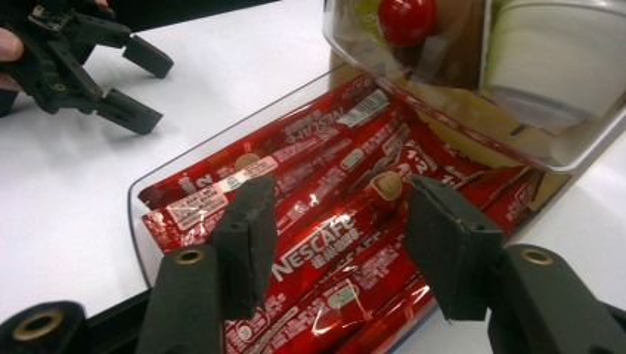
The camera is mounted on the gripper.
Estimate the real-world distance between the spot at pixel [442, 204] and the spot at pixel [118, 260]. Report lengths in cm. Digits only. Answer: 18.4
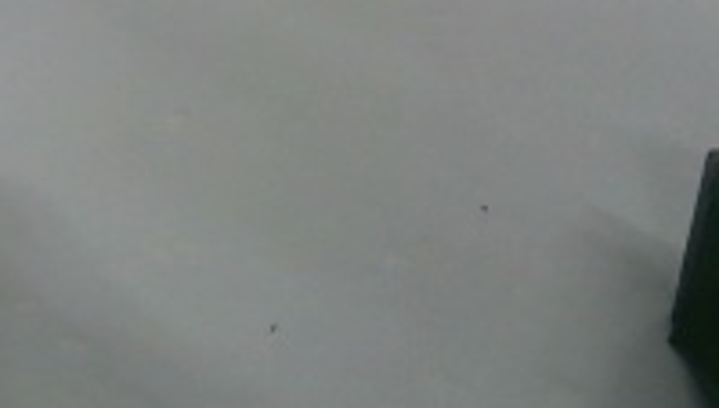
Estimate the real-world distance between the spot at pixel [662, 52] and the spot at pixel [388, 254]. Report lengths in cm. Digits only. Answer: 5.4
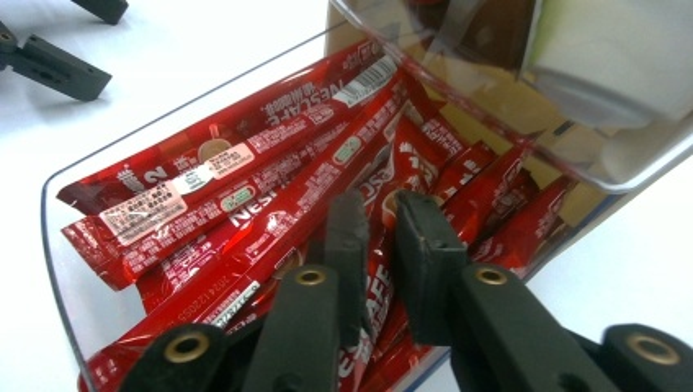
Estimate the real-world distance between the spot at pixel [164, 267] and the spot at pixel [505, 245]. Report lengths in cm. Digits only. Answer: 11.7
